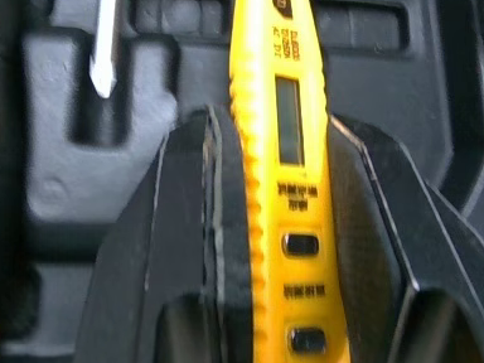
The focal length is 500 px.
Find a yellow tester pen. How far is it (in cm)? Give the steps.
Position in the image: (275, 58)
Endpoints: (233, 114), (325, 107)
Apparent size = √((325 - 233)² + (114 - 107)²) = 92 px
Physical size ≈ 1.8 cm
Distance from the camera = focal length × physical size / apparent size = 500 × 1.8 / 92 = 9.8 cm
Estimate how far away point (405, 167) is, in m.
0.07
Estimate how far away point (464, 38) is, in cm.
12.1
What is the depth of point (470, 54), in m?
0.12
